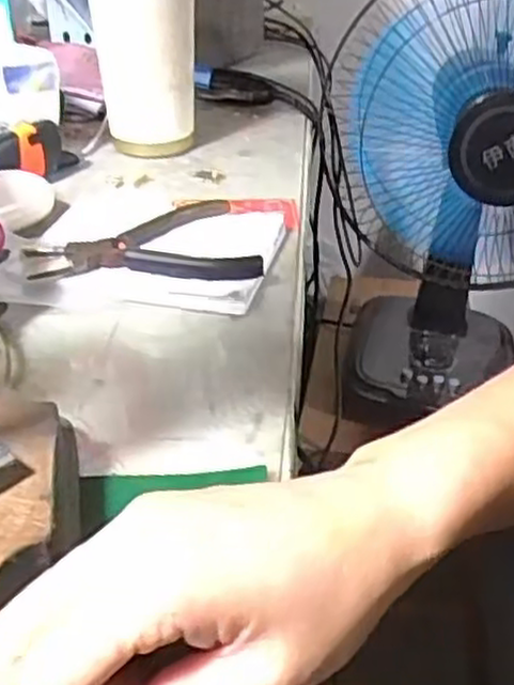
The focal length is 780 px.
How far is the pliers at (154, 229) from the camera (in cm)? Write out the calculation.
Edge pixels: (25, 255), (257, 255)
Real size parallel to the image plane ~ 13.7 cm
Apparent size = 257 - 25 = 232 px
Depth = focal length * real size / apparent size = 780 * 13.7 / 232 = 46.1 cm
